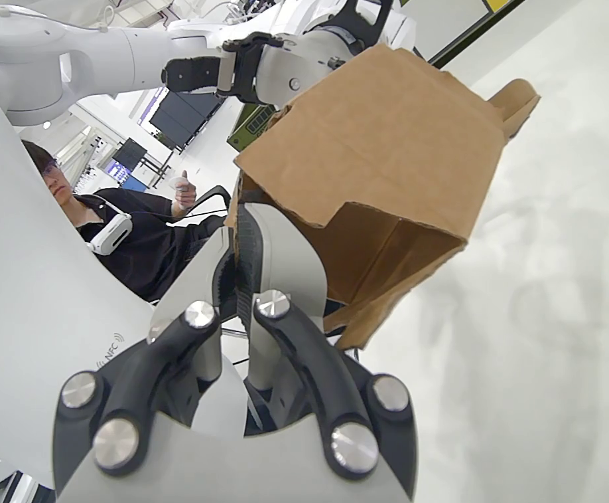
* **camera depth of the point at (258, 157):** 12.5 cm
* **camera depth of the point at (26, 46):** 27.9 cm
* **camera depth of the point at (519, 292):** 30.6 cm
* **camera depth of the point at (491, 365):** 29.4 cm
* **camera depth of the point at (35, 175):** 26.0 cm
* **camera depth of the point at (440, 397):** 30.9 cm
